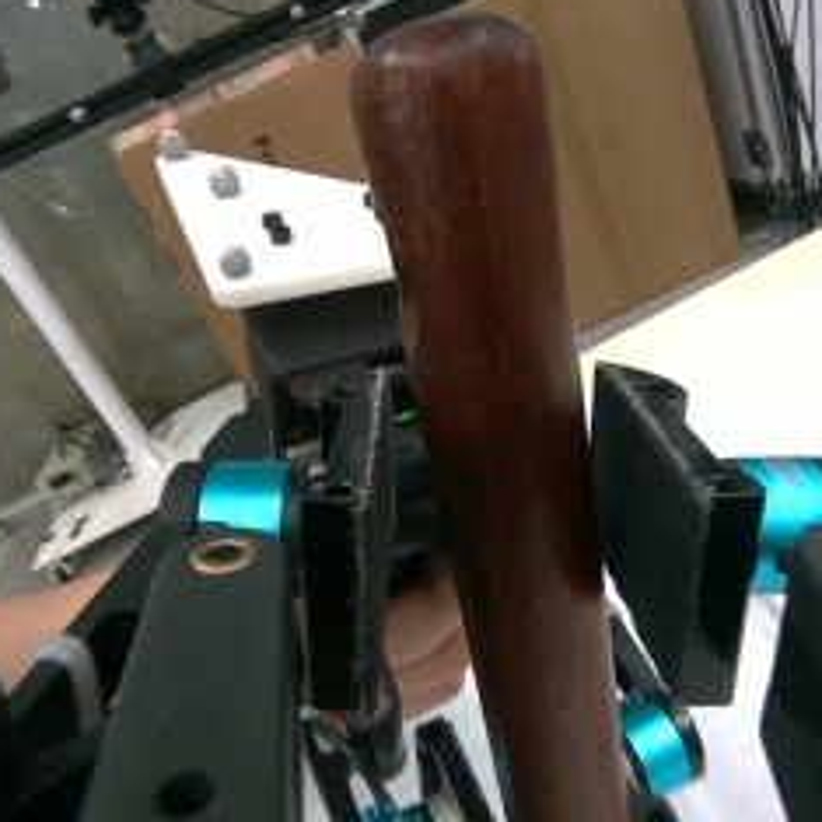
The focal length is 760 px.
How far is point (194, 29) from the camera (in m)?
2.264
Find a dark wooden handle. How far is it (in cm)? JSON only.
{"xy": [449, 78], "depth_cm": 7.0}
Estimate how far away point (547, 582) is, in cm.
10.8
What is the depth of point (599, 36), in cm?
182.3
